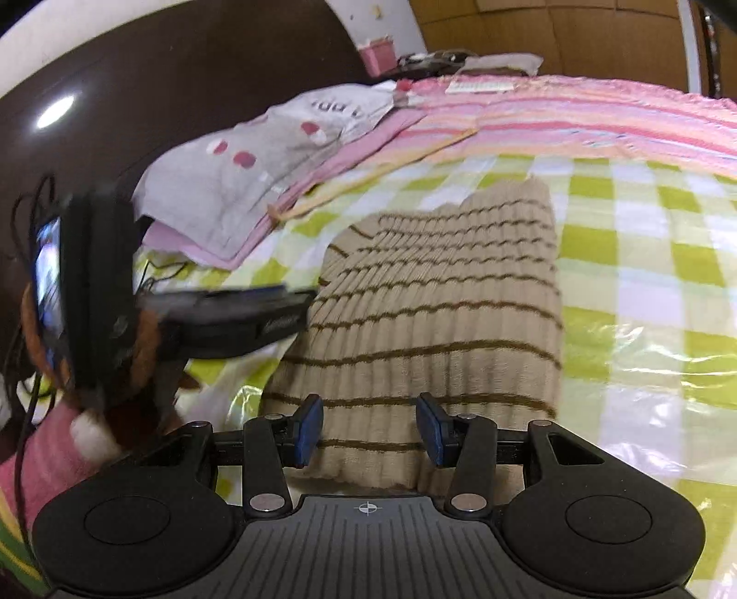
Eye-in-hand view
The spot at pixel (x=371, y=61) from the spot at pixel (x=632, y=322), distance (cm)? 144.1 cm.
Tell me which of the spot at pixel (x=262, y=463) and the spot at pixel (x=312, y=490) is more distant from the lens. The spot at pixel (x=312, y=490).
Estimate depth: the spot at pixel (x=614, y=132). Answer in cm. 41.3 cm.
Let me know whether the spot at pixel (x=563, y=209) is farther from the camera than 24 cm. Yes.
Find the distance between the spot at pixel (x=602, y=459) and the camera. Answer in cm. 6.2 cm.
I want the one farther from the camera, the spot at pixel (x=371, y=61) or the spot at pixel (x=632, y=322). The spot at pixel (x=371, y=61).
